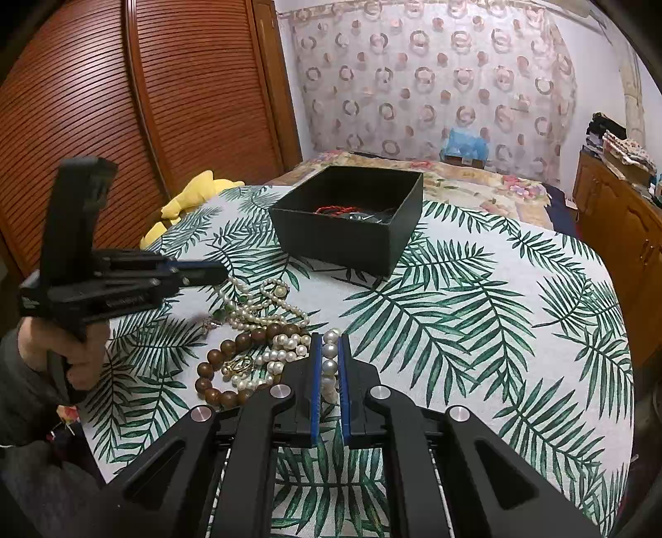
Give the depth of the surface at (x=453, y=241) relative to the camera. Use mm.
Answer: About 255 millimetres.
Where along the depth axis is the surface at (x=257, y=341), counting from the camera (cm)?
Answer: Maybe 19.0 centimetres.
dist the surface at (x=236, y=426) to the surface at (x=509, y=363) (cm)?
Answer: 17.7 centimetres or so.
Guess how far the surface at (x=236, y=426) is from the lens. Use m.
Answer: Maybe 0.068 metres.
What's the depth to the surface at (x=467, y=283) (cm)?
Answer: I'd estimate 20.7 centimetres.
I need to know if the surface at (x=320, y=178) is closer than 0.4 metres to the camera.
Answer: Yes.
